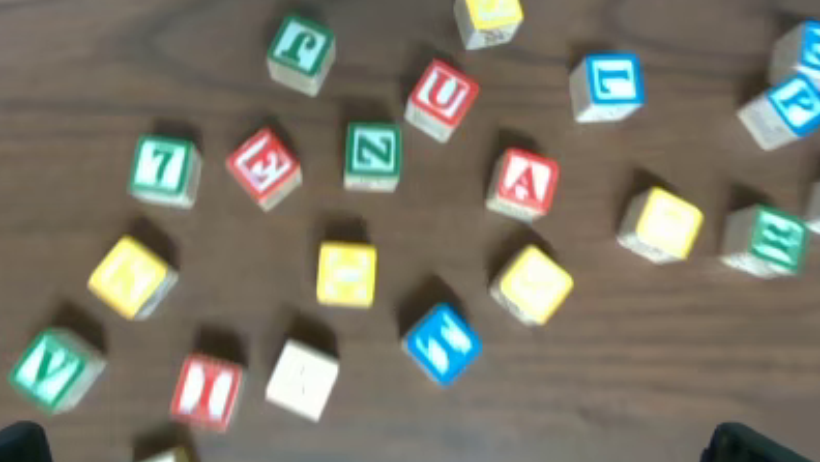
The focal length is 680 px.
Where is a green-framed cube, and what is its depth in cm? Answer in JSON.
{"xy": [373, 139], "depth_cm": 36.9}
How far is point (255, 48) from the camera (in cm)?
40.7
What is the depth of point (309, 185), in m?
0.39
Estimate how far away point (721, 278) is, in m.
0.40
